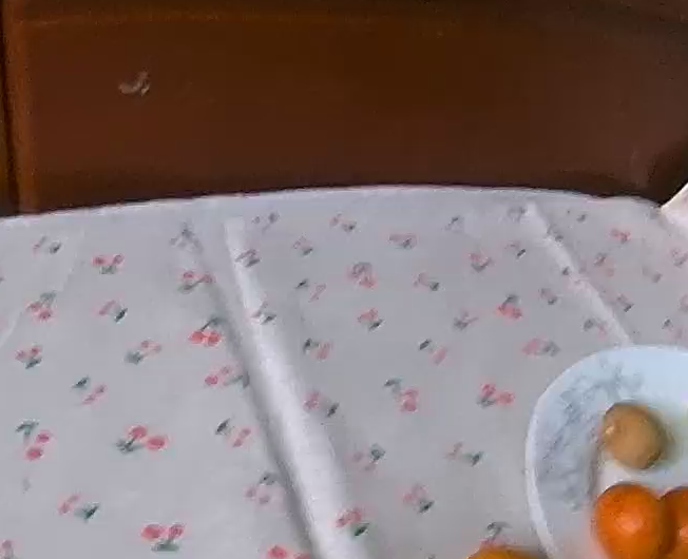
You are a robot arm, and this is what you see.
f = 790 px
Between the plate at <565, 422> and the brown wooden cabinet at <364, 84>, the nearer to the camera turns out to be the plate.
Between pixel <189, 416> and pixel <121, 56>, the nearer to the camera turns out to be pixel <189, 416>.
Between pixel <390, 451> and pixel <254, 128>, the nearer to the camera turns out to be pixel <390, 451>.
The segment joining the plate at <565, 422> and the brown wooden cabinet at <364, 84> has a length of 20 cm.
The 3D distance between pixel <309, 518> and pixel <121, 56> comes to 24 cm.
